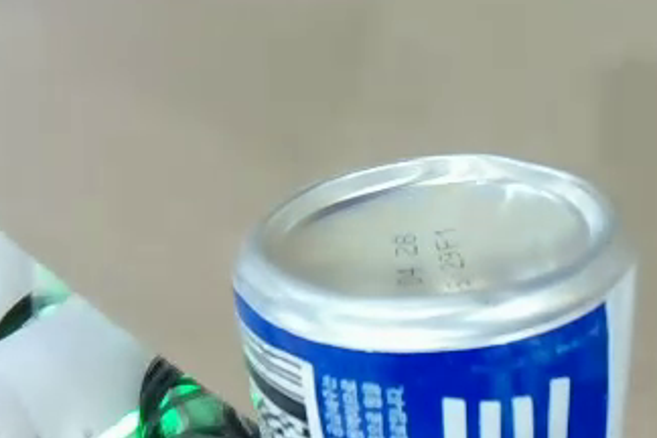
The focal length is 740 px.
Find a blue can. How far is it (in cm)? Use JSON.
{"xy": [505, 357], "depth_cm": 7.5}
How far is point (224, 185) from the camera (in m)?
0.32
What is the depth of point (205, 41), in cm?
30.5
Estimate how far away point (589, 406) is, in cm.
8.1
